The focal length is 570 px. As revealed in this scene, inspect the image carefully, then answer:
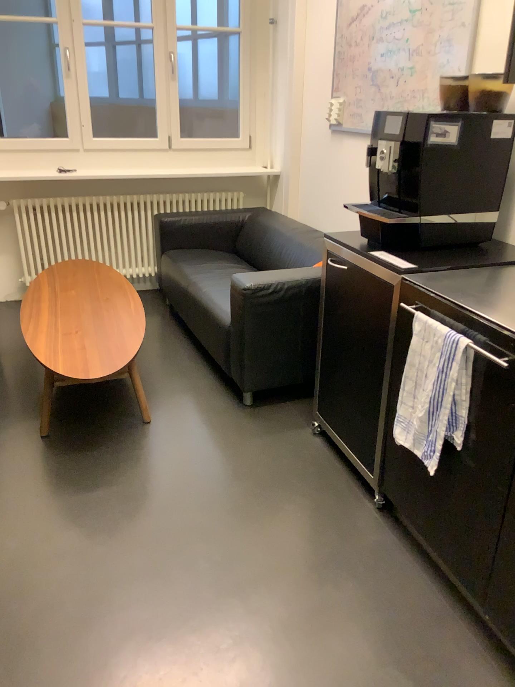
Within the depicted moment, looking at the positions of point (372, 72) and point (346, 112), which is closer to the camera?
point (372, 72)

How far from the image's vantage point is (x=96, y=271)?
345 cm

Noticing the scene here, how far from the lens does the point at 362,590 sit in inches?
68.1

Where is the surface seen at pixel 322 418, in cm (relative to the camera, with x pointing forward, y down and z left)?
(247, 36, -29)

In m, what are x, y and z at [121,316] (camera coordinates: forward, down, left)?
(2.73, -0.09, 0.66)

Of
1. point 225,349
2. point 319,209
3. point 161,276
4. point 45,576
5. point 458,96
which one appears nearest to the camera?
point 45,576

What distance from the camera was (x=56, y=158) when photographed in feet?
12.9

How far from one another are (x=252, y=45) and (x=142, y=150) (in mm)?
1090

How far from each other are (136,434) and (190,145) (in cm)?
267

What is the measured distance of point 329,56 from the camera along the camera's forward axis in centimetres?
325

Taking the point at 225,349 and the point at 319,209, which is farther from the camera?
the point at 319,209

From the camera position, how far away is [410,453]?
69.4 inches

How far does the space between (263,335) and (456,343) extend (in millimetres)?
1206

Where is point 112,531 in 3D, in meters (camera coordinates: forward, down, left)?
(1.94, 0.67, 0.49)

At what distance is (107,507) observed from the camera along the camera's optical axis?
6.75 ft

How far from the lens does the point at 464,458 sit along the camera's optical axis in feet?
5.06

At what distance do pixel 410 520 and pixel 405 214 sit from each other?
3.38ft

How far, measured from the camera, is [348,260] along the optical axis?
6.76ft

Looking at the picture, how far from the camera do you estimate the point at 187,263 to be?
374cm

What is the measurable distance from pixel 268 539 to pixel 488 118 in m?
1.60

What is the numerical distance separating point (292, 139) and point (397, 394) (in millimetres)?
2661

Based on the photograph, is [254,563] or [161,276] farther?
[161,276]

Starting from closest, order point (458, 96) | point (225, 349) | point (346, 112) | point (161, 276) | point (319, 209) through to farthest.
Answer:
point (458, 96)
point (225, 349)
point (346, 112)
point (319, 209)
point (161, 276)
